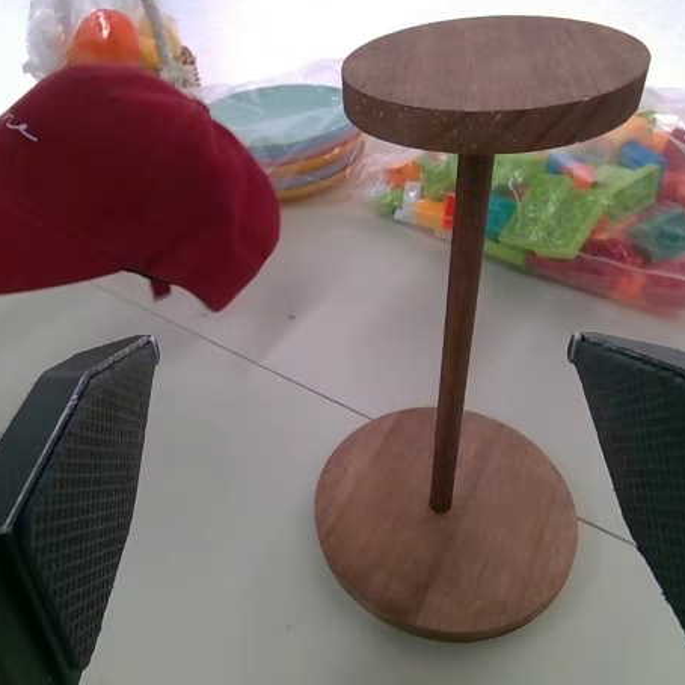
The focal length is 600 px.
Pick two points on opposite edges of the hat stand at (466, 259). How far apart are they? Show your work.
True span ≈ 25.5 cm
Edges: (411, 631), (502, 17)
Span in pixels = √((502 - 411)² + (631 - 17)²) = 621 px
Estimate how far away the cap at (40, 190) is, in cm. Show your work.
True span ≈ 11.3 cm
Edges: (35, 289), (46, 79)
Span in pixels = √((46 - 35)² + (289 - 79)²) = 210 px
Distance from the camera = focal length × true span / span in pixels = 600 × 11.3 / 210 = 32.3 cm
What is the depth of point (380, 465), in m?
0.35
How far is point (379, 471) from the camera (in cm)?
34.3
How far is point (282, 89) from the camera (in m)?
0.68
